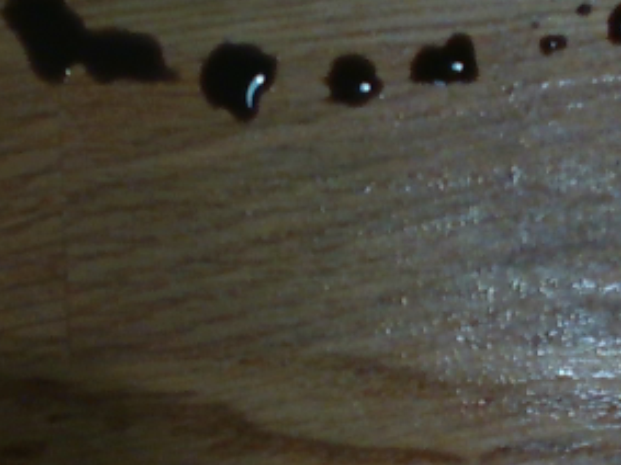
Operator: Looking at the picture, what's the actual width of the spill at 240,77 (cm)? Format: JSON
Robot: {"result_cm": 1.1}
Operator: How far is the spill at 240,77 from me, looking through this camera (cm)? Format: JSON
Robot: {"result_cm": 20.7}
